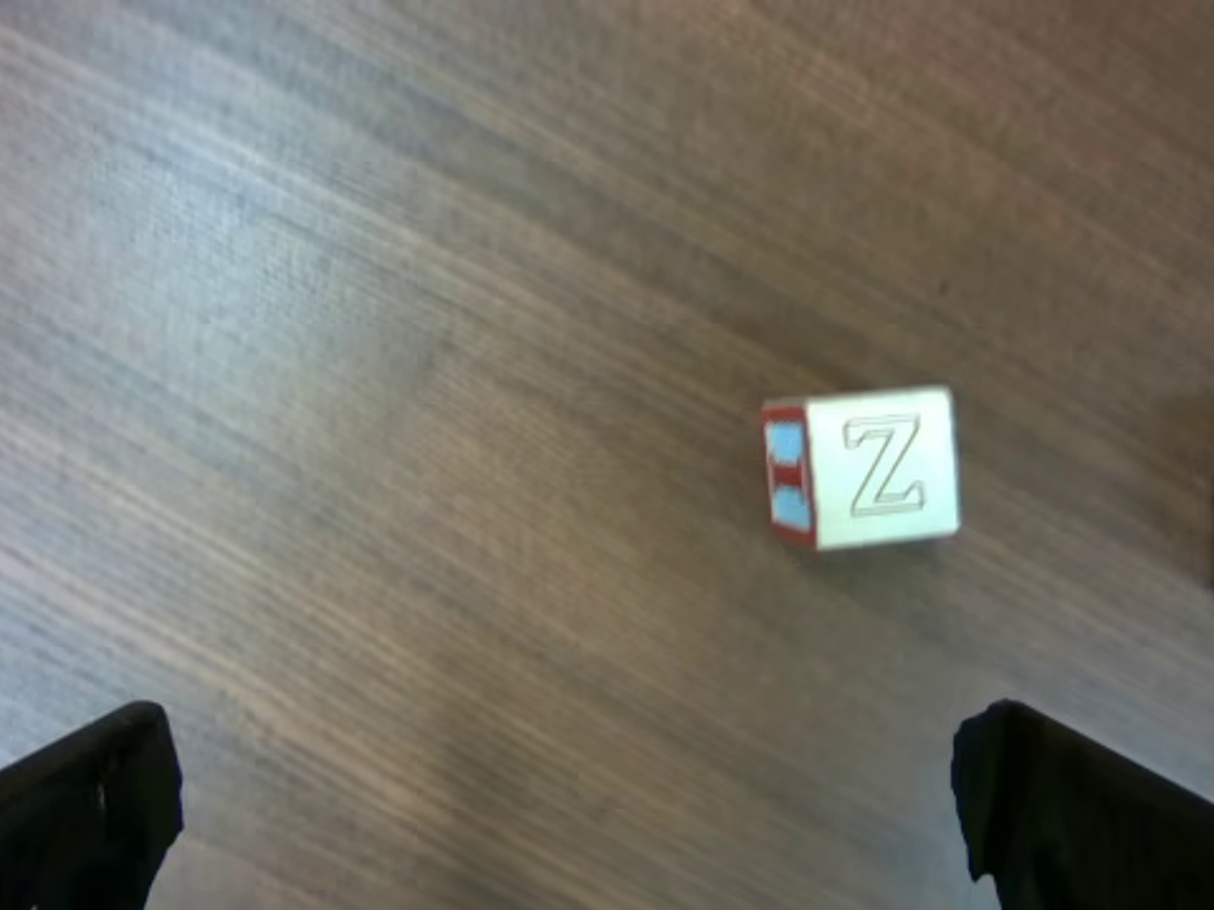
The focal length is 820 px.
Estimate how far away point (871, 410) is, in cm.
16.3
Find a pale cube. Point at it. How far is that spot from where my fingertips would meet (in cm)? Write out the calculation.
Where the fingertips would meet: pixel (575, 748), depth ≈ 9.5 cm
Pale cube: pixel (858, 446), depth ≈ 16.3 cm
Ahead = object depth - fingertip depth = 16.3 - 9.5 = 6.8 cm
Right of the fingertips ≈ 5.6 cm
Down from the fingertips ≈ -3.6 cm
Straight-line distance = √(ahead² + right² + down²) = √(6.8² + 5.6² + (-3.6)²) = 9.5 cm
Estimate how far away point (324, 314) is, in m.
0.18
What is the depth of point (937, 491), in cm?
16.5
